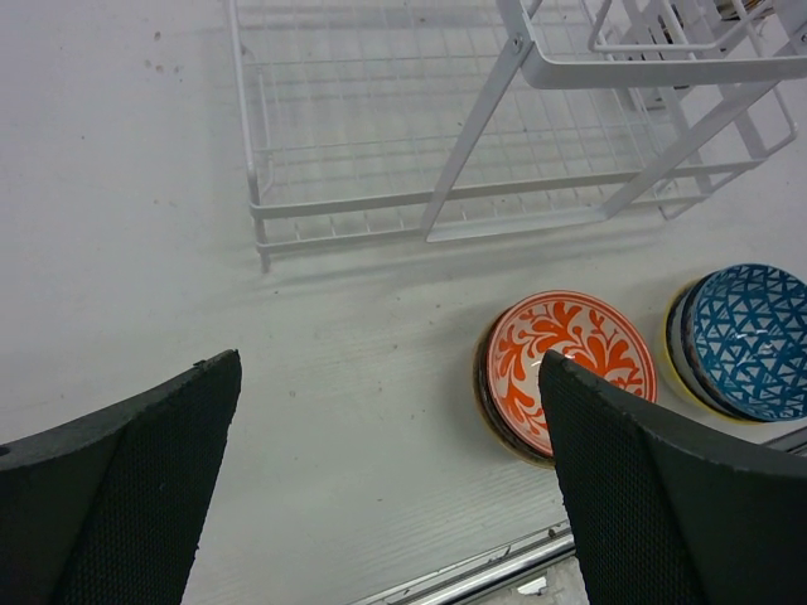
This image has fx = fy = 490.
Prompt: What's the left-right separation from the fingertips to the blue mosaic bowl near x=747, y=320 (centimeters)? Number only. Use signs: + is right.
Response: 28.9

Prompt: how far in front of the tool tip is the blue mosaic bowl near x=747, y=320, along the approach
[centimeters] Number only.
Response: 17.8

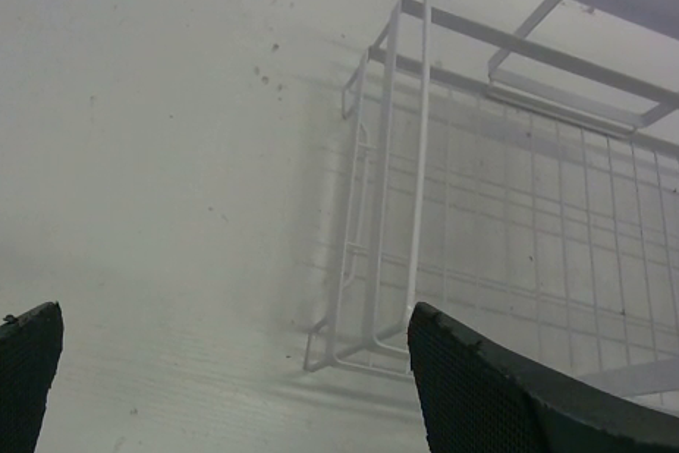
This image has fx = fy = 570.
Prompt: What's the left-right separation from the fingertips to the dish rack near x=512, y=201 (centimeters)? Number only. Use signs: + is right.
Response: 23.5

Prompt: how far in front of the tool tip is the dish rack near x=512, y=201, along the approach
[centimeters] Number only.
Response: 28.7

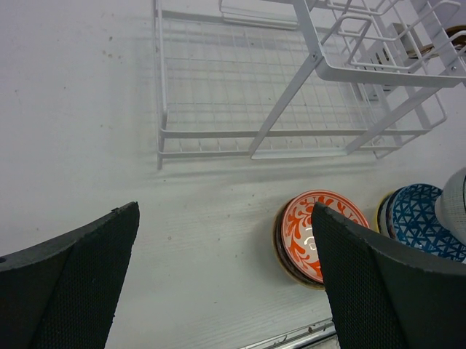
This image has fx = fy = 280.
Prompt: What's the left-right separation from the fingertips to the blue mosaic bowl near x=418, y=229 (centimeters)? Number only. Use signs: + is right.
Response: 28.3

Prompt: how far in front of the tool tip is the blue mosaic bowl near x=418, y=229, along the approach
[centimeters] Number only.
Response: 14.2

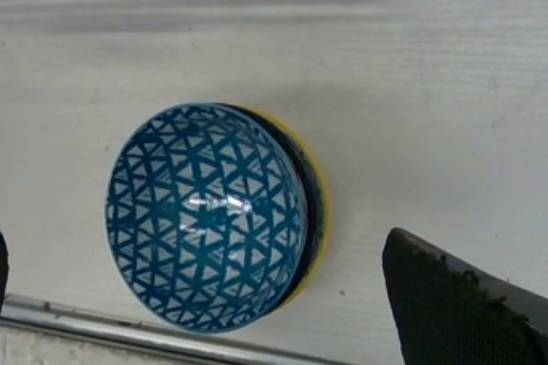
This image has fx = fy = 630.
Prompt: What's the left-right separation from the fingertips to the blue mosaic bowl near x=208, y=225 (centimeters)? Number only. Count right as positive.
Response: 0.5

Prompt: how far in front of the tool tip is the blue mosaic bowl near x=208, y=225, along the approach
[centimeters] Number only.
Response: 12.2

